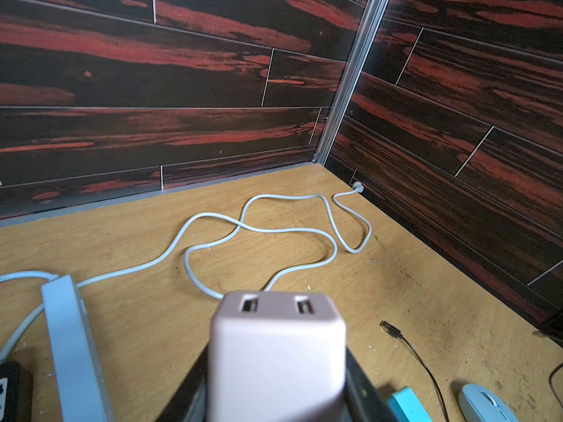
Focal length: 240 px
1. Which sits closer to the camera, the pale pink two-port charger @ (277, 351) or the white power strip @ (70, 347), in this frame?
The pale pink two-port charger
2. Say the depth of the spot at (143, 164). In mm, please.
Approx. 428 millimeters
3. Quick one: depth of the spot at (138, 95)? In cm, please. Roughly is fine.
Approx. 36 centimeters
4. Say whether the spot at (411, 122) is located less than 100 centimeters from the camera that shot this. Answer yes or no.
Yes
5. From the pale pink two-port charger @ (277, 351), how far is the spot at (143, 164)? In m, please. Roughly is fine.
Approx. 0.46 meters
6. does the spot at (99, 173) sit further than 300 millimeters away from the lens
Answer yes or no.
Yes
